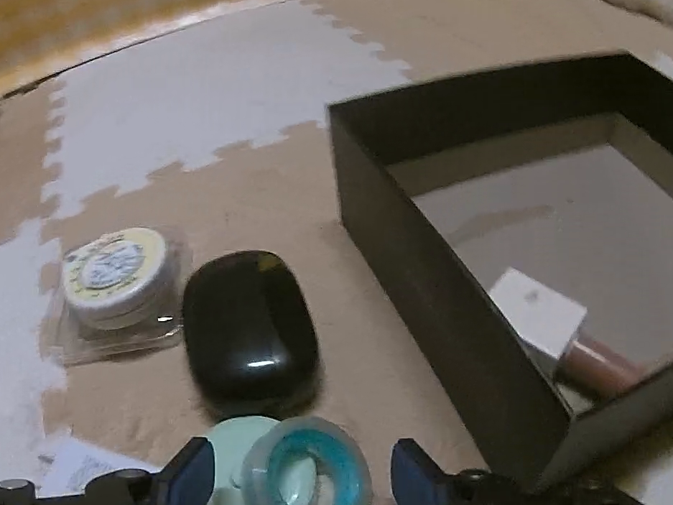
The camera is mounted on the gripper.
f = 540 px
[request] If a loop walks image rows from top to bottom, which of the teal core or the white-capped pink tube does it hit first?
[reply] the white-capped pink tube
[request] Someone directly in front of the camera, looking back at it, wants to face the black open box located at (440, 304). Should they turn left or right?
[reply] left
[request] Assuming grippers parked at each side edge of the image and the closer one picks things up, will the left gripper pick up the white-capped pink tube?
[reply] no
[request] Would the white-capped pink tube survive a crop that discards the left half of the image?
[reply] yes
[request] Which way should the camera turn, right or left, for the black open box located at (440, 304) to still be visible after whatever is at the centre of the current view has left the frame?
[reply] right
